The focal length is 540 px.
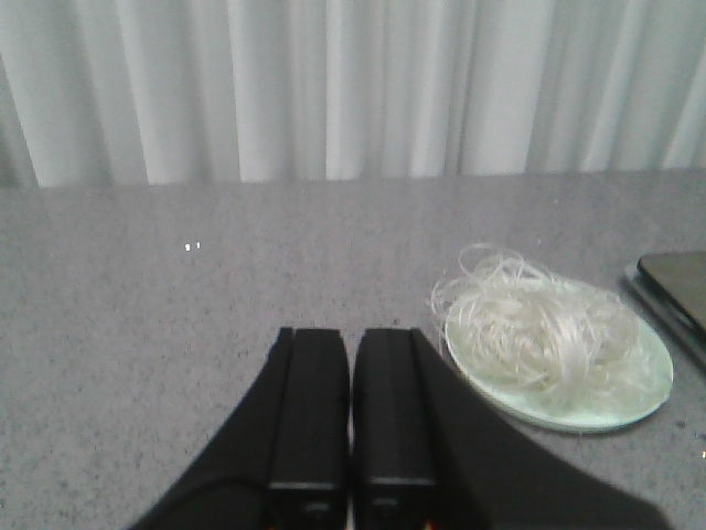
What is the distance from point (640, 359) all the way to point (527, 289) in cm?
10.2

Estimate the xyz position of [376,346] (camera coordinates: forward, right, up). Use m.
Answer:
(0.109, 0.005, -0.021)

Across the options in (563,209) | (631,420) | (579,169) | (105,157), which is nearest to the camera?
(631,420)

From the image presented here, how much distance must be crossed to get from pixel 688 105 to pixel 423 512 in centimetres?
90.5

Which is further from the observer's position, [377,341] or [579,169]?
[579,169]

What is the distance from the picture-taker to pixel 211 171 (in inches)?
31.94

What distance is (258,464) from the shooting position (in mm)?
73

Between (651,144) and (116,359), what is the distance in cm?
80.0

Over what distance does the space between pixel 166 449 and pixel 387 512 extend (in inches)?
14.75

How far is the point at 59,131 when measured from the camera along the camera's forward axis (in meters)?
0.752

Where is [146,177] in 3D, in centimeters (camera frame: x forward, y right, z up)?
(79.9, -30.5, 9.3)

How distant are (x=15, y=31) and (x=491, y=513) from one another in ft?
2.643

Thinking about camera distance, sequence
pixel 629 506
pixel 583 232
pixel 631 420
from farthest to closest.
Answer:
1. pixel 583 232
2. pixel 631 420
3. pixel 629 506

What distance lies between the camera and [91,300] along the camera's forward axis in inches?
21.82

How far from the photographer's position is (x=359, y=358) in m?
0.107

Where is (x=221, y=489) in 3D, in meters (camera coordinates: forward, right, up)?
(0.068, -0.017, -0.031)

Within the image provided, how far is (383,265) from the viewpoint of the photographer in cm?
60.7

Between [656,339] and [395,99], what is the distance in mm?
466

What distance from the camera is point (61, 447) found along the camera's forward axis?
0.404 meters

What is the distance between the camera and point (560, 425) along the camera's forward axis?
39.9 cm

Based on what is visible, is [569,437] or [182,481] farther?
[569,437]

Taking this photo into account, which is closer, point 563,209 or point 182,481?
point 182,481

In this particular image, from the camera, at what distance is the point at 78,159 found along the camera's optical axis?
779 mm
